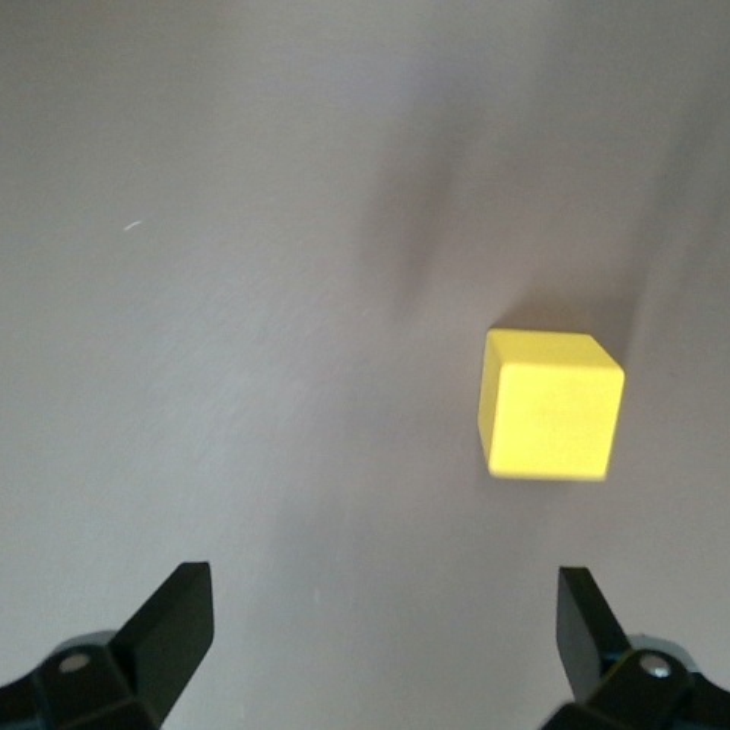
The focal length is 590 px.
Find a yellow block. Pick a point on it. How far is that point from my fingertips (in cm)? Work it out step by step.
Where the fingertips would meet: pixel (390, 581), depth ≈ 16.4 cm
Yellow block: pixel (552, 384), depth ≈ 23.8 cm
Ahead = object depth − fingertip depth = 23.8 − 16.4 = 7.4 cm
Right of the fingertips ≈ 6.0 cm
Down from the fingertips ≈ -5.3 cm
Distance = √(ahead² + right² + down²) = √(7.4² + 6.0² + (-5.3)²) = 10.9 cm
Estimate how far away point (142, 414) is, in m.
0.281
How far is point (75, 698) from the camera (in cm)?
9.7
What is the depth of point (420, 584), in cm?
32.2
